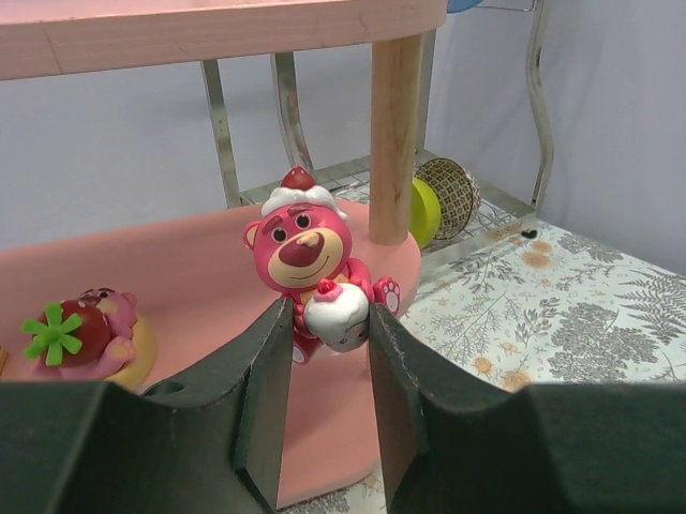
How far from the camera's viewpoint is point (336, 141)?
81.6 centimetres

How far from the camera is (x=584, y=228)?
70.1 cm

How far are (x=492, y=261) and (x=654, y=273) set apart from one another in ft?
0.72

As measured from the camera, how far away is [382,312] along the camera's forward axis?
0.13 m

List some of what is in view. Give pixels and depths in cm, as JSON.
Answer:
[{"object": "post", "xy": [394, 129], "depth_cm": 26.4}, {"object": "bear", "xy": [306, 252], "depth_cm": 14.0}, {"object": "strawberry toy", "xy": [92, 337], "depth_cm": 18.9}, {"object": "top tier", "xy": [214, 33], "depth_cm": 14.1}]

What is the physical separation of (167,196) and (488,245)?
1.647 ft

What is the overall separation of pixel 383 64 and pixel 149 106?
17.83 inches

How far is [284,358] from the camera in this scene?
3.64 inches

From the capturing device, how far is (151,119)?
588 millimetres

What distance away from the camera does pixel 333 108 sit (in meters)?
0.78

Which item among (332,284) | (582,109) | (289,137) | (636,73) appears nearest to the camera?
(332,284)

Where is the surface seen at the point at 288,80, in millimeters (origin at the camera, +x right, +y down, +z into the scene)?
(-43, -168, 390)

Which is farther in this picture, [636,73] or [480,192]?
[480,192]

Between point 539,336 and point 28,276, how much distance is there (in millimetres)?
506

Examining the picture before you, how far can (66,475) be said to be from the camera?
1.17 inches

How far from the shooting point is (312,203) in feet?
0.49

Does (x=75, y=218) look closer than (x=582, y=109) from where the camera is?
Yes

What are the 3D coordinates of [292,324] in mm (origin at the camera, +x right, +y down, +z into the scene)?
(-13, 19, 125)
